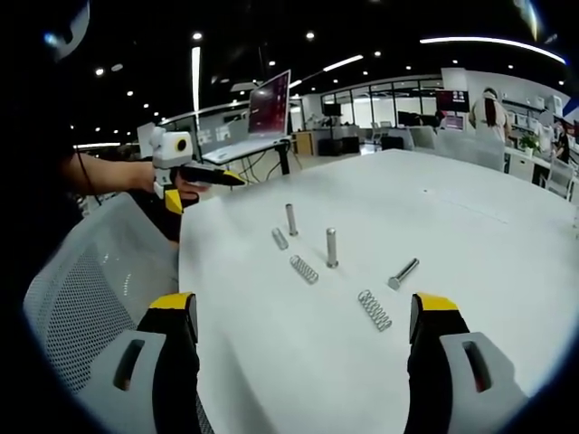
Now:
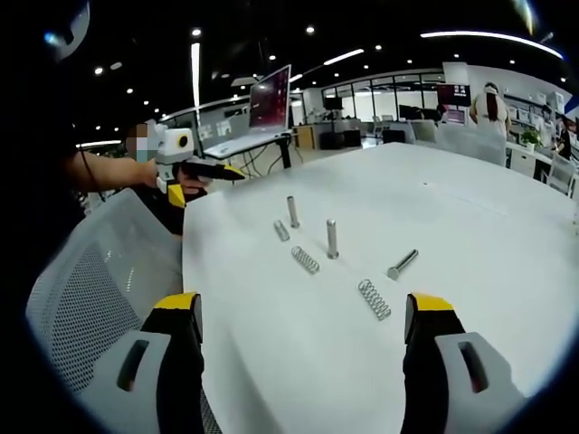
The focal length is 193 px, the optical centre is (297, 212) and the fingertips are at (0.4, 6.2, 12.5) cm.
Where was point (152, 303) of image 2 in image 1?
[147, 303]
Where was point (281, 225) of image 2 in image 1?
[280, 233]
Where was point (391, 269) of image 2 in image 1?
[392, 279]
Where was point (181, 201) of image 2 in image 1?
[178, 206]
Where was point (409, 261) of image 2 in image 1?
[410, 270]
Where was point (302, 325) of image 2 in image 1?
[301, 335]
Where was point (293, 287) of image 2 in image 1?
[291, 297]
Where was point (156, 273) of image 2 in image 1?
[153, 281]
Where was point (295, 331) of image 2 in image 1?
[293, 341]
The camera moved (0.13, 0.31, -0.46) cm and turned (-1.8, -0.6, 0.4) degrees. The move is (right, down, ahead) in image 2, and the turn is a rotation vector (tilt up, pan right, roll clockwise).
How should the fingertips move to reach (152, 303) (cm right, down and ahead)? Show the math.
Match in image 1: (147, 303)
Lens distortion: too large to triangulate
Estimated depth ≈ 18.6 cm
Right of the camera ≈ -19.9 cm
Down from the camera ≈ 12.5 cm
Offset = (right, down, depth) - fingertips = (-19.9, 12.5, 18.6) - (0.4, 6.2, 12.5) = (-20.3, 6.3, 6.1) cm
Between the fingers? no
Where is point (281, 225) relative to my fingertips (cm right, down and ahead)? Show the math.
Match in image 1: (280, 233)
Lens distortion: small
With the camera's turn undone = (280, 233) rotated by (1.8, 0.6, -0.4) degrees = (282, 227)
Parallax in y = 227 - 225 = 2 px, too small to triangulate
Estimated depth ≈ 35.7 cm
Right of the camera = (x - centre x) · depth / focal length = (281 - 297) · 35.7 / 193 = -3.0 cm
Down from the camera = (y - centre y) · depth / focal length = (225 - 212) · 35.7 / 193 = 2.4 cm
Offset = (right, down, depth) - fingertips = (-3.0, 2.4, 35.7) - (0.4, 6.2, 12.5) = (-3.4, -3.8, 23.2) cm
Between the fingers? no
